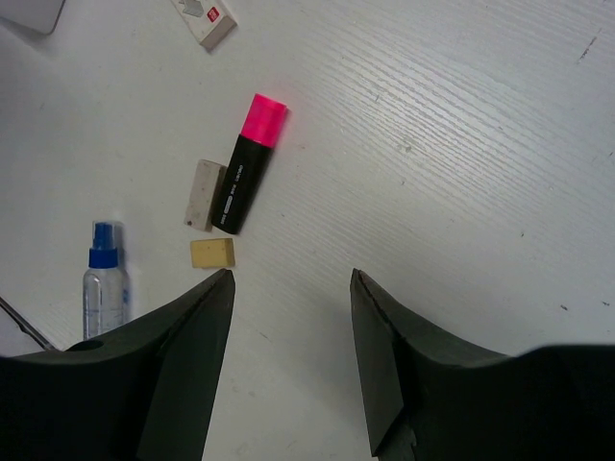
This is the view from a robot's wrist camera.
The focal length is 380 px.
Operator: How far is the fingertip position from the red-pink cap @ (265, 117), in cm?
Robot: 15.8
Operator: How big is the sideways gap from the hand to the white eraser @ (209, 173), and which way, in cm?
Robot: left: 7.0
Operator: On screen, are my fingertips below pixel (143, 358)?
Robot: no
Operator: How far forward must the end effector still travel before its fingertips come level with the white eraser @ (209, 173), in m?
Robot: 0.140
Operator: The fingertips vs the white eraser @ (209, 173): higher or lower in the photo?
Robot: lower
